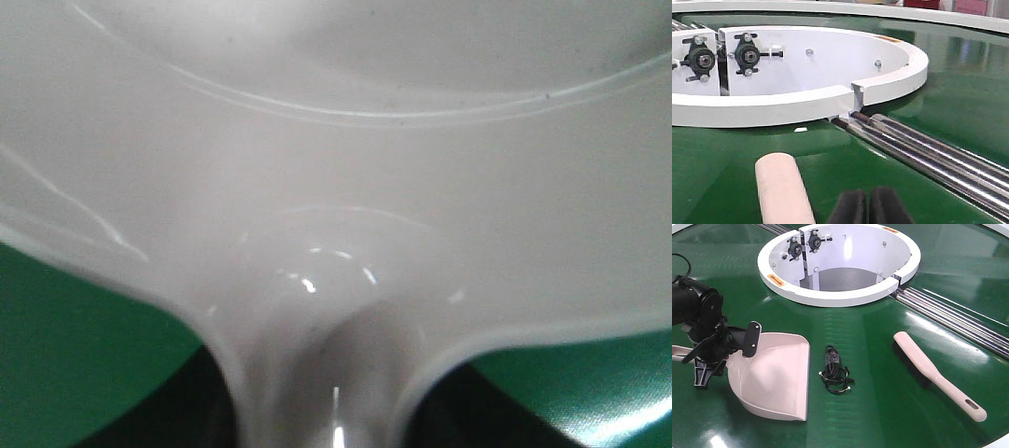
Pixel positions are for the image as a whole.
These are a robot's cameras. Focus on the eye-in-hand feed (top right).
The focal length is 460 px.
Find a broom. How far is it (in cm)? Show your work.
Pixel: (786, 206)
Opposite edges: (762, 218), (810, 206)
Apparent size = sqrt((810 - 762)^2 + (218 - 206)^2) = 49 px
Physical size ≈ 3.8 cm
Depth = focal length * physical size / apparent size = 460 * 3.8 / 49 = 35.7 cm
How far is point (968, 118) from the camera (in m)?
0.731
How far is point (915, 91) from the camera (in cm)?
86.0
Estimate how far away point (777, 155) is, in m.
0.443
